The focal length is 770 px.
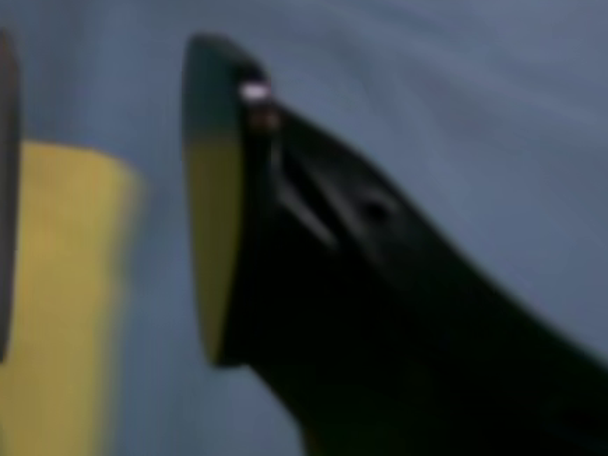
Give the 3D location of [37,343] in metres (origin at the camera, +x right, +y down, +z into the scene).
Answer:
(-0.087, 0.039, 0.246)

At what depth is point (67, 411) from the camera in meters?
0.246

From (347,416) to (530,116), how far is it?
25.6 cm

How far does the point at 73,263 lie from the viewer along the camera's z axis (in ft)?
0.839

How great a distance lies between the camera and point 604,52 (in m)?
0.333

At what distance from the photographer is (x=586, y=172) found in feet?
1.037

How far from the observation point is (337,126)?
0.298 metres

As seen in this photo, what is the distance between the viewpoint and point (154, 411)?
0.839 ft

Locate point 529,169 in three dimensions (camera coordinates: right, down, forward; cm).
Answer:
(7.8, -2.3, 31.1)

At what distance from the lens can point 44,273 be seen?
0.825ft

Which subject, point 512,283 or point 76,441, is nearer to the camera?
point 76,441

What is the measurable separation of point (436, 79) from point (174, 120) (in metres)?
0.103

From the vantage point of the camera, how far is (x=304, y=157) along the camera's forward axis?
86 millimetres

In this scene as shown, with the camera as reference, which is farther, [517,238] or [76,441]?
[517,238]

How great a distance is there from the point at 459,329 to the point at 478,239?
0.234 metres

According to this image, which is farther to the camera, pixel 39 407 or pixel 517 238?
pixel 517 238

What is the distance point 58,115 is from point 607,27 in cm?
21.9

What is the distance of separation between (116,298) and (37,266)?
1.16 inches

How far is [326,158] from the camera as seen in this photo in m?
0.086

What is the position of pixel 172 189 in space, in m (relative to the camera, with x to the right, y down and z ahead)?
(-0.047, -0.013, 0.276)

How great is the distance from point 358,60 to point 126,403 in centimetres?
15.5
